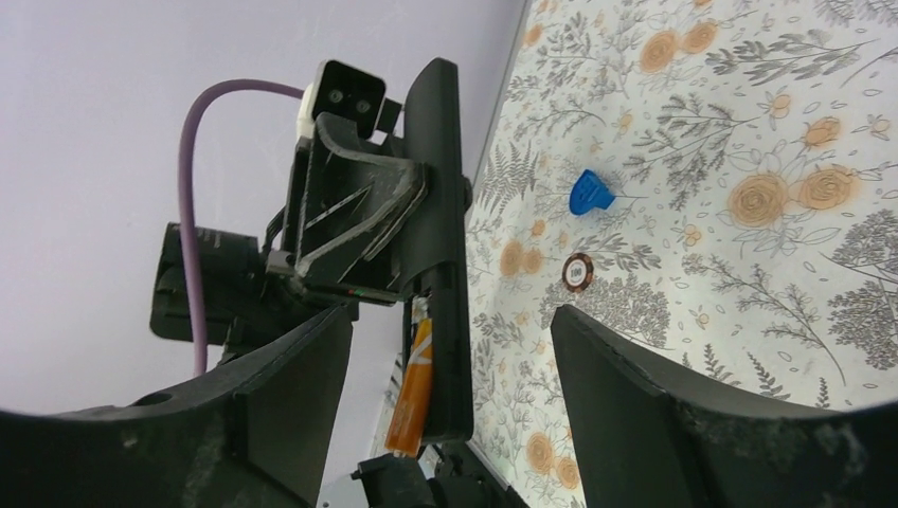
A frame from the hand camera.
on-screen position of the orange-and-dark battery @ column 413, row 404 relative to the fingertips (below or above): below
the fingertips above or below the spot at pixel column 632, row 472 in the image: above
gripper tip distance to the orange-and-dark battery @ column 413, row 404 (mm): 30
